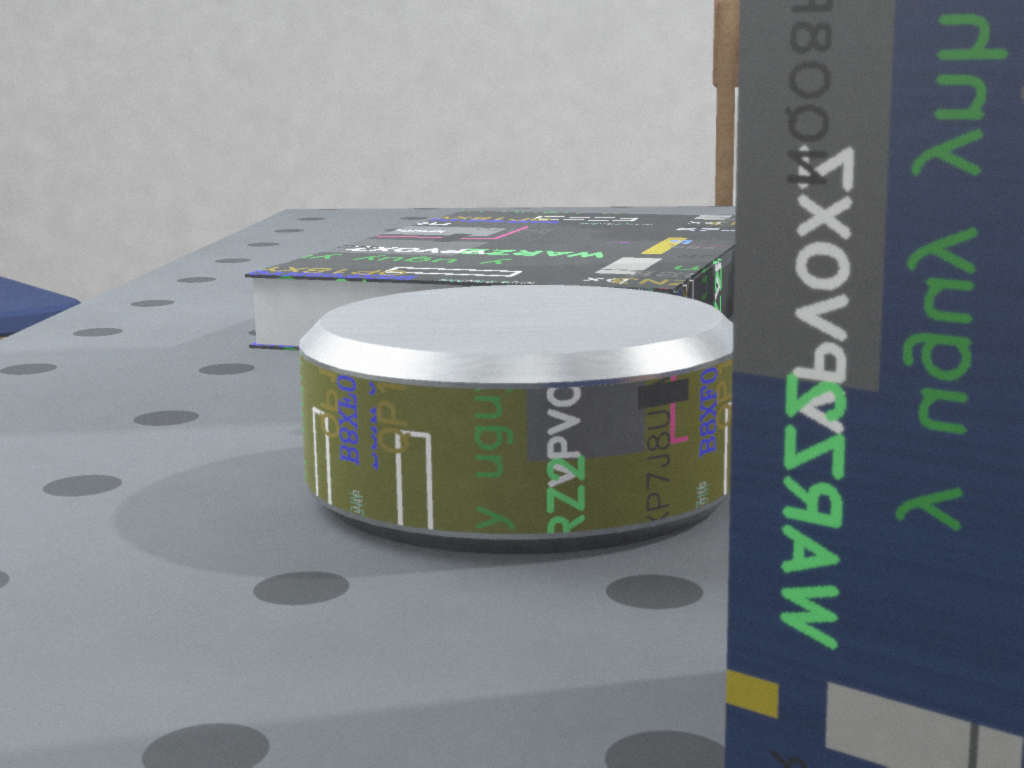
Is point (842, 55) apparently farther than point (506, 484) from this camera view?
No

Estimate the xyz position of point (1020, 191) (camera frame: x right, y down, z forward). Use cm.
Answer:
(4.3, -1.6, 12.3)

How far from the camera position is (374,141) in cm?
391.6

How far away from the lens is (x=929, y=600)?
5.32 inches

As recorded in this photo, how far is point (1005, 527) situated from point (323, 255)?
35.8 cm

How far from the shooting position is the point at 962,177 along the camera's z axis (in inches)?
4.96

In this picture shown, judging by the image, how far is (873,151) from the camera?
0.131m

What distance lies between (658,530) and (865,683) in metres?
0.112

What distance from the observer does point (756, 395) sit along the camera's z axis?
143 millimetres

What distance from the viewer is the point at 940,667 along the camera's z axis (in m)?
0.136

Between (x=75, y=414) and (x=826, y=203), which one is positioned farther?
(x=75, y=414)

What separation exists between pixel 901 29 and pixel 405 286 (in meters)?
0.295

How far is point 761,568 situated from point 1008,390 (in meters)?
0.033

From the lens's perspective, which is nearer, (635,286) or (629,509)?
(629,509)

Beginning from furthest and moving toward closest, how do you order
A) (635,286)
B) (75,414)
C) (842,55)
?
1. (635,286)
2. (75,414)
3. (842,55)

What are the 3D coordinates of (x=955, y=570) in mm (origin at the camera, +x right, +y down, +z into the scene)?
(41, 17, 133)

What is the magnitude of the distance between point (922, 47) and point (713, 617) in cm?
11.3

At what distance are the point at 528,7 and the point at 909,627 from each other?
3.794 m

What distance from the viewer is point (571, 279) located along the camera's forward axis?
0.408 m

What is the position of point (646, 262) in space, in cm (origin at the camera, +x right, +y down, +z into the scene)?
(4.1, -3.7, 44.1)

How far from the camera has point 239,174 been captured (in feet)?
13.054

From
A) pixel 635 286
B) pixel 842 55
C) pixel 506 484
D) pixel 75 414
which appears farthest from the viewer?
pixel 635 286

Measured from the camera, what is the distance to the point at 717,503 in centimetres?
26.1
